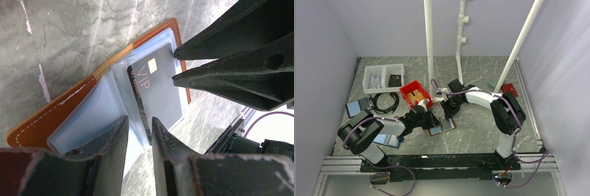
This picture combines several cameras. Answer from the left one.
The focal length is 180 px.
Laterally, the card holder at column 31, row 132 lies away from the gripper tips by 5.9 cm left.
